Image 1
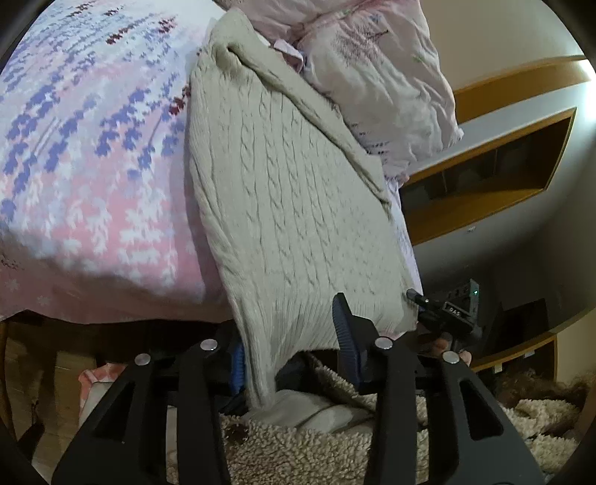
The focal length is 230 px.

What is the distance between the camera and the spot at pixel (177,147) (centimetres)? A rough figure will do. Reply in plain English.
Maybe 10 centimetres.

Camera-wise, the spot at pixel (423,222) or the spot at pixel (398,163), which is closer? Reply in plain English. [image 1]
The spot at pixel (398,163) is closest.

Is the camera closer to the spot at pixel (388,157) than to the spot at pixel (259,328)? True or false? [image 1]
False

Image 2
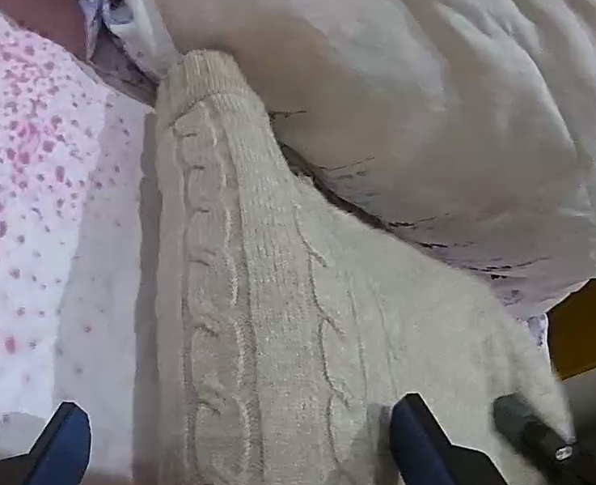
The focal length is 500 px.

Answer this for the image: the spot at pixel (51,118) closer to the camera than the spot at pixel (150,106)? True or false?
True

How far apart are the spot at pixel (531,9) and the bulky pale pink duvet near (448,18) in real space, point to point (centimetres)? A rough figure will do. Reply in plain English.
About 4 centimetres.

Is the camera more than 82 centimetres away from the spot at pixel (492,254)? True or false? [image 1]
True

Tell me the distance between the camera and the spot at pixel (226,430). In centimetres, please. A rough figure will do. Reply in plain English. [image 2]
It's 11 centimetres away.

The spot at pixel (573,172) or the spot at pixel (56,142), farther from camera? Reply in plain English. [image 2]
The spot at pixel (573,172) is more distant.

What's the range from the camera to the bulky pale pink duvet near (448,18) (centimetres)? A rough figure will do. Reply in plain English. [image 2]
The camera is 17 centimetres from the bulky pale pink duvet near (448,18).

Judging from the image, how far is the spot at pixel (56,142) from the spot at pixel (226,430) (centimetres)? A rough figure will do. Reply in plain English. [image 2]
The distance is about 11 centimetres.

